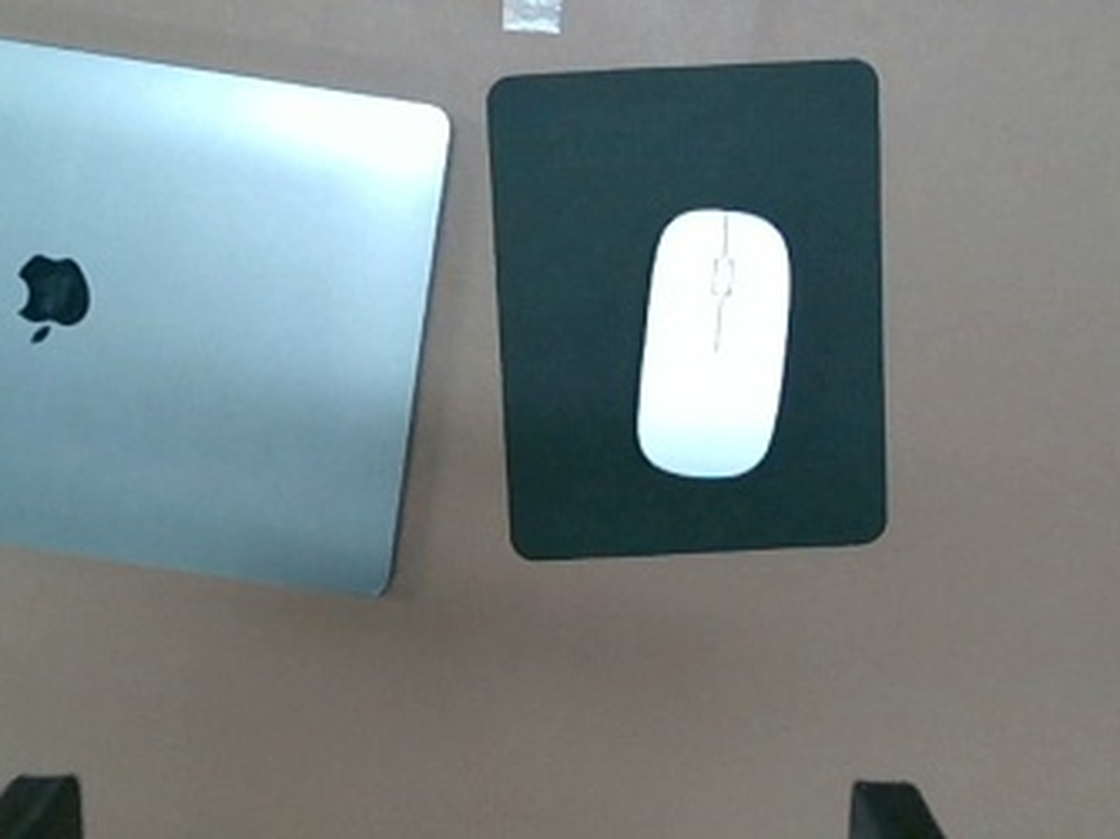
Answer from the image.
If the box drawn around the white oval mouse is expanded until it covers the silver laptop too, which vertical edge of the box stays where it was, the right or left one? Right.
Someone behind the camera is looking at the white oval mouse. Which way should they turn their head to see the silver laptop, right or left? Left.
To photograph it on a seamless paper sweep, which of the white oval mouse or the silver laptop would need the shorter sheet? The white oval mouse.
